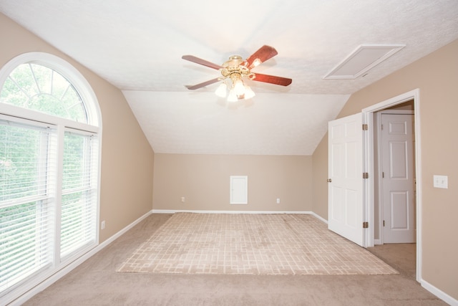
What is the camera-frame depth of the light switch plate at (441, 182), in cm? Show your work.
Edges: (433, 182), (448, 182)
Physical span across the view ≈ 15.0 cm
Span in pixels = 448 − 433 = 15 px
Focal length ≈ 200 px
Depth = focal length × physical span ÷ span in pixels = 200 × 15.0 ÷ 15 = 200.0 cm
